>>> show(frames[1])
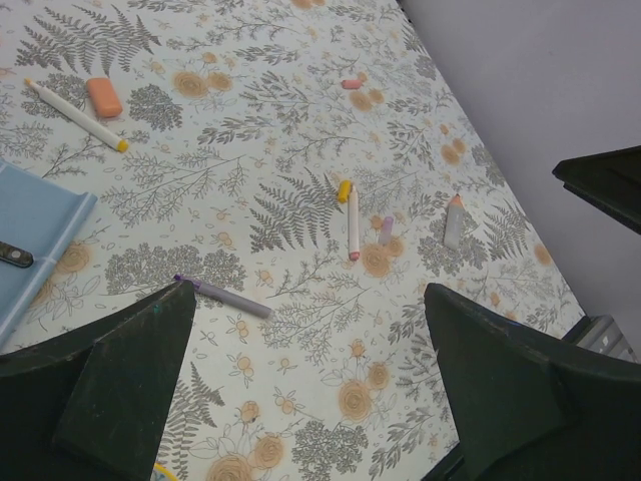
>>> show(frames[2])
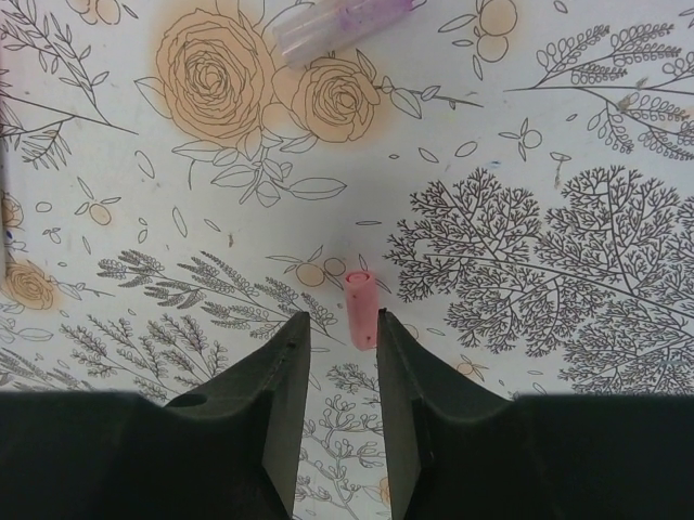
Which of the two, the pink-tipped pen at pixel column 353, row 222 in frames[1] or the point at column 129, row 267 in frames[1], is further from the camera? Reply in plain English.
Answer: The pink-tipped pen at pixel column 353, row 222 in frames[1], I'd say.
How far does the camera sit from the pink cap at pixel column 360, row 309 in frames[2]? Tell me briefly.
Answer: Somewhere near 167 millimeters.
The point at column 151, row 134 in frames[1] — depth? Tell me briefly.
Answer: Its depth is about 425 millimeters.
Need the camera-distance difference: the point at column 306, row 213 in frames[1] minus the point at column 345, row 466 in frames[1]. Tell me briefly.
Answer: 95 millimeters farther.
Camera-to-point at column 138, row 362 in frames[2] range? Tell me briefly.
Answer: Depth: 212 millimeters.
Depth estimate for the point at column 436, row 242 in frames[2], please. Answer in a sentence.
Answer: The point at column 436, row 242 in frames[2] sits about 155 millimeters away.
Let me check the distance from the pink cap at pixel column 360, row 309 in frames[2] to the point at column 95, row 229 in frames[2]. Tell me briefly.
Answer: I get 115 millimeters.
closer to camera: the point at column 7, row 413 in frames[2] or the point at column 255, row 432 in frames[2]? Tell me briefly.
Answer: The point at column 7, row 413 in frames[2] is nearer.
